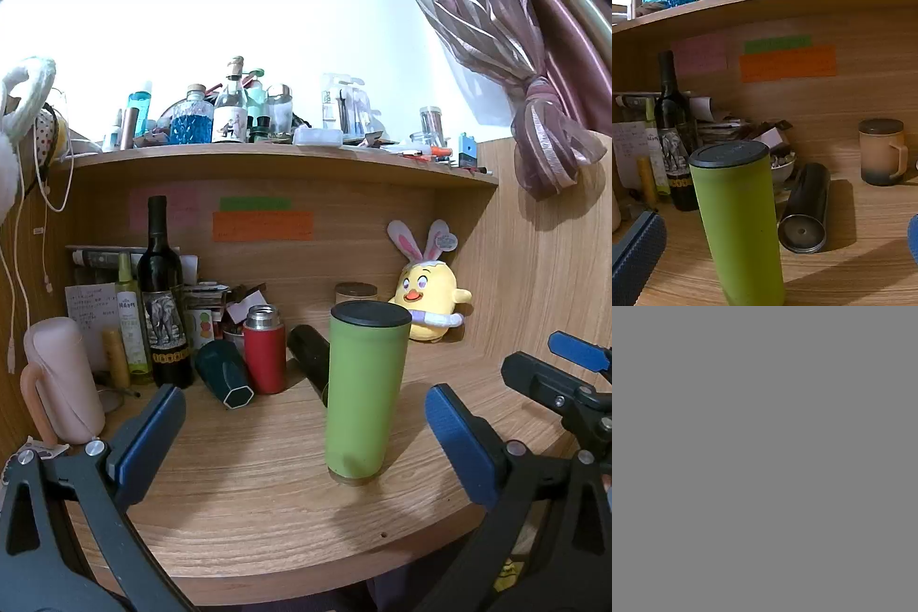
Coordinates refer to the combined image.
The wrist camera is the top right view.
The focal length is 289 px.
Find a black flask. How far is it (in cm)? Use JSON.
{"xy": [804, 207], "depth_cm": 37.7}
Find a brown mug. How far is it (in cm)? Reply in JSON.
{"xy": [882, 158], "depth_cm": 50.9}
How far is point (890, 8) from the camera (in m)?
0.518
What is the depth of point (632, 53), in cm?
60.5
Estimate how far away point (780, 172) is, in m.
0.559
